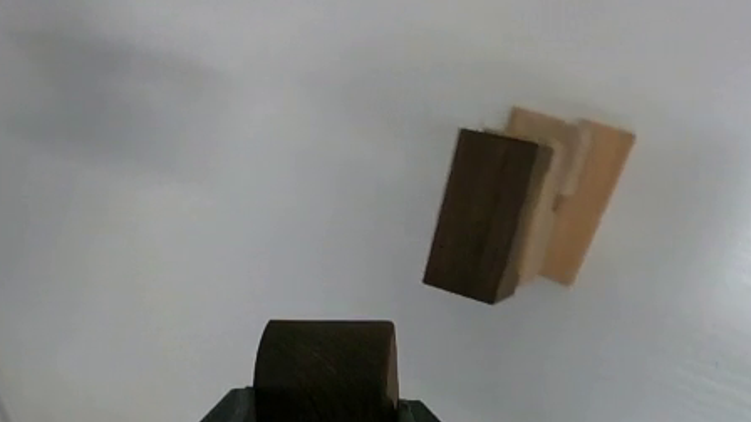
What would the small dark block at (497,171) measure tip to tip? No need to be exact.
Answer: About 58 mm.
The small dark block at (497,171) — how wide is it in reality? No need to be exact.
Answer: About 32 mm.
